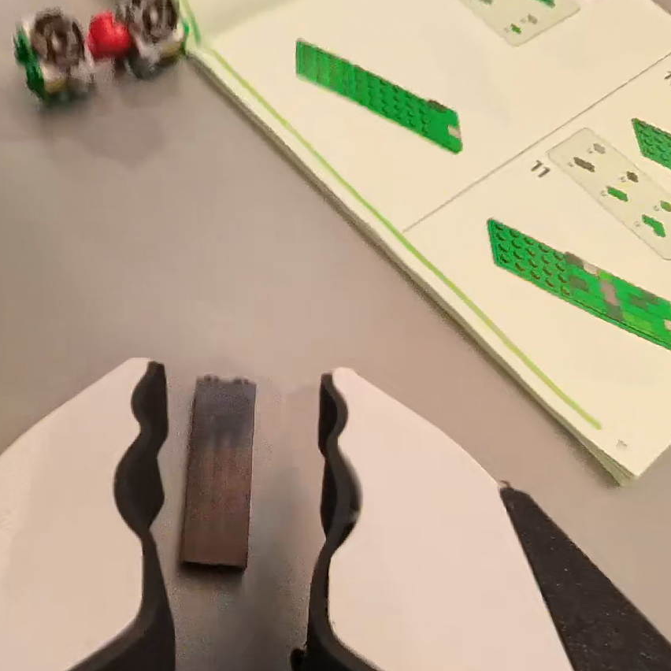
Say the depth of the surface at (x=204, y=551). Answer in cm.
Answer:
14.2 centimeters, roughly.
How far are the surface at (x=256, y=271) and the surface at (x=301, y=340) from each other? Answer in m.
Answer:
My estimate is 0.026 meters.
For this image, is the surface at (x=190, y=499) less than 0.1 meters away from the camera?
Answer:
No
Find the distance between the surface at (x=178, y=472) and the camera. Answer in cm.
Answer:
The depth is 15.7 centimeters.
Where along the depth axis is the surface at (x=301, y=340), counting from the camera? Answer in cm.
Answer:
That's 18.5 centimeters.
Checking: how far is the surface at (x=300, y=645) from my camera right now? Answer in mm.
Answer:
That's 143 millimeters.
